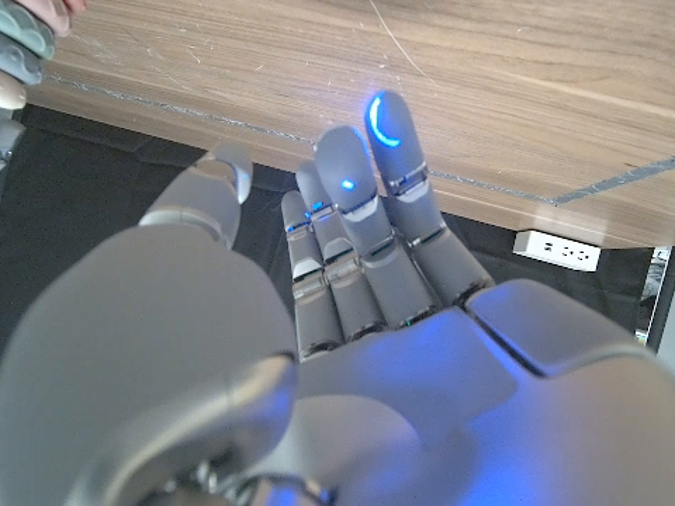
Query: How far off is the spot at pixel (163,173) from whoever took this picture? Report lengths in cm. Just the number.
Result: 79.1
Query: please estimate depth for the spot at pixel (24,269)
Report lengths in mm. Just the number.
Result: 872
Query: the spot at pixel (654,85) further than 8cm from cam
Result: yep
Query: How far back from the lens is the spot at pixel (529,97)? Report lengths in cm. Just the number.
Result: 21.7
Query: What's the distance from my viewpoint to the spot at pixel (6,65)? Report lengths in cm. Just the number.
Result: 19.7
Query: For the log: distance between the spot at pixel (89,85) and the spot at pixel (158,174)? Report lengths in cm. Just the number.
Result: 28.1
